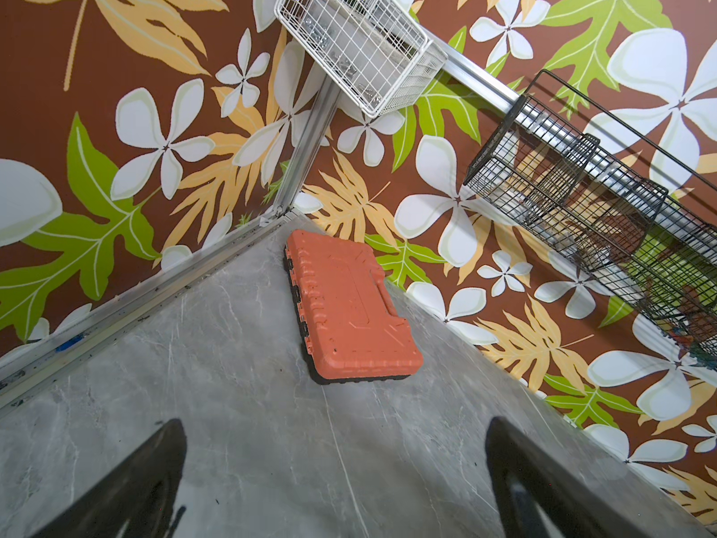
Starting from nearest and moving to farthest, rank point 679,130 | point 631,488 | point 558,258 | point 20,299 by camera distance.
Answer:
point 20,299, point 679,130, point 558,258, point 631,488

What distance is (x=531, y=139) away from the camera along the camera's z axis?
21.28 inches

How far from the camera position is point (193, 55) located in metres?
0.279

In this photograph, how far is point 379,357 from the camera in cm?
45.2

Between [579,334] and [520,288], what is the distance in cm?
14.7

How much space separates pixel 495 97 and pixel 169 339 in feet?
1.951

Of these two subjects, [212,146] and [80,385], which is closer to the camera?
[80,385]

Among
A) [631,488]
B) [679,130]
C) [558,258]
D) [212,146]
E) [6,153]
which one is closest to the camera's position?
[6,153]

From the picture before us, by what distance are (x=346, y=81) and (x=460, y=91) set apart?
0.315 m

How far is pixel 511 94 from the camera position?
50.2 centimetres

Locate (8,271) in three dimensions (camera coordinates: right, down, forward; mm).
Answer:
(-307, 2, 239)

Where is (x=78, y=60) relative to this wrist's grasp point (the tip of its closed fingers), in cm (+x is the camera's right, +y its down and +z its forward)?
(-19.0, -18.8, 10.2)

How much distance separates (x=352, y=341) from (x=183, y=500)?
0.254 metres

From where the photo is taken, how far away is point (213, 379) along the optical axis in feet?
1.178

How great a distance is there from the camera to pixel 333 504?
1.128 ft

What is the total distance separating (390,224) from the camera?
2.264ft

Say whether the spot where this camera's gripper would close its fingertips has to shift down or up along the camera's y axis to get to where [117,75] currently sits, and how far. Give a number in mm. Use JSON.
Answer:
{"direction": "up", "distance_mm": 196}

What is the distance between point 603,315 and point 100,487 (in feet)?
2.564

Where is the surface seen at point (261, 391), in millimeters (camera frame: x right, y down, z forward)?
(-126, 147, 382)

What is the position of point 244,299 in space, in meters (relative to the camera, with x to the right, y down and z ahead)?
(-0.180, 0.044, 0.459)

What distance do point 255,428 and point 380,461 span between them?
173 millimetres

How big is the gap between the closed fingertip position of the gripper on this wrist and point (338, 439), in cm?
34.2

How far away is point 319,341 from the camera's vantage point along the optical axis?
16.35 inches

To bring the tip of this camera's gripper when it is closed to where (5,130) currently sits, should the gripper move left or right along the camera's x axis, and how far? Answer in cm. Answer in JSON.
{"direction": "left", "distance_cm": 22.7}

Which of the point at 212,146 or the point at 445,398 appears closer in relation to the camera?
the point at 212,146

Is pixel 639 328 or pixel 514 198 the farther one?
pixel 639 328

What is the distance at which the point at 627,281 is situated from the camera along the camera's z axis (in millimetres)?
529
